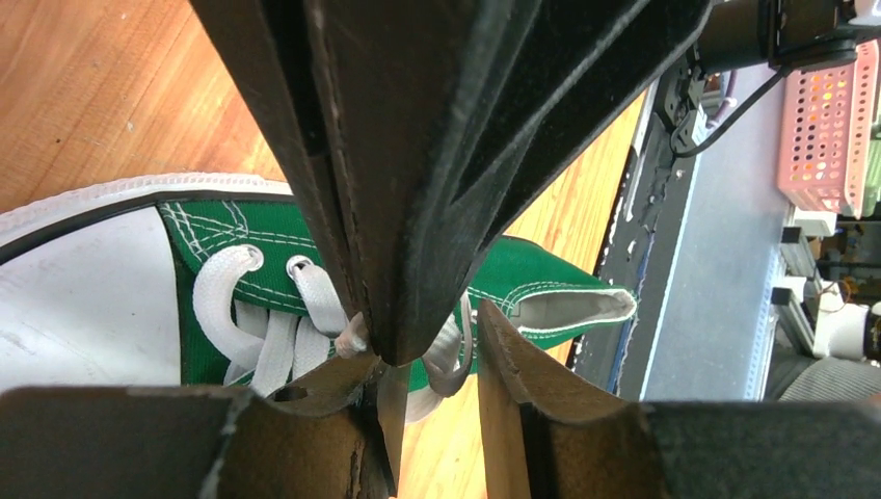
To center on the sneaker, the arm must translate left.
